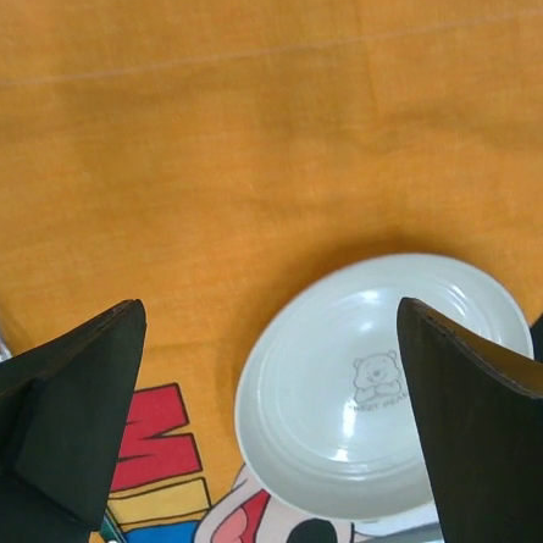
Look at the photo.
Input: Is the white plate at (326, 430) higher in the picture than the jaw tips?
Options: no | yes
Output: no
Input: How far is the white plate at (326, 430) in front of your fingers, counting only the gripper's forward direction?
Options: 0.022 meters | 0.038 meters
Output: 0.038 meters
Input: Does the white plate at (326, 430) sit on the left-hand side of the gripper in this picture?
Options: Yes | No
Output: No
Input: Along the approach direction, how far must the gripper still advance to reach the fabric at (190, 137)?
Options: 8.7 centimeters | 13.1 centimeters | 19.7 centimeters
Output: 13.1 centimeters
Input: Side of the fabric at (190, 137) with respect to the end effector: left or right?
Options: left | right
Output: left
